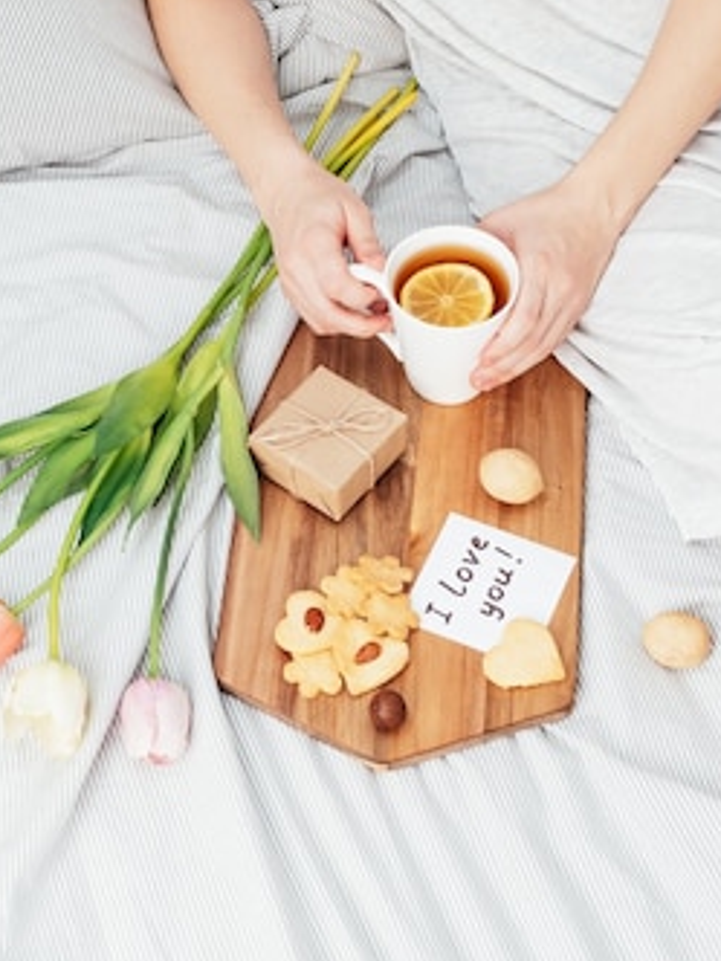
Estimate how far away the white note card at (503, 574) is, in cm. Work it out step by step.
Opposite edges: (421, 564), (554, 615)
Physical span ≈ 10.5 cm
Apparent span = √((554 − 421)² + (615 − 564)²) = 142 px
Focal length ≈ 1310 px
Depth = focal length × physical span ÷ apparent span = 1310 × 10.5 ÷ 142 = 96.9 cm
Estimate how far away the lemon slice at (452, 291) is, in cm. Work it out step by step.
Opposite edges: (398, 295), (496, 295)
Physical span ≈ 7.3 cm
Apparent span = 496 − 398 = 98 px
Depth = focal length × physical span ÷ apparent span = 1310 × 7.3 ÷ 98 = 97.6 cm
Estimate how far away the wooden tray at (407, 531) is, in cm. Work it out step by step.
Opposite edges: (377, 343), (377, 766)
Physical span ≈ 32.1 cm
Apparent span = 766 − 343 = 423 px
Depth = focal length × physical span ÷ apparent span = 1310 × 32.1 ÷ 423 = 99.4 cm
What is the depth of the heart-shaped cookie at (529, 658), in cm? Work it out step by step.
Opposite edges: (481, 659), (564, 659)
Physical span ≈ 5.7 cm
Apparent span = 564 − 481 = 83 px
Depth = focal length × physical span ÷ apparent span = 1310 × 5.7 ÷ 83 = 90.0 cm
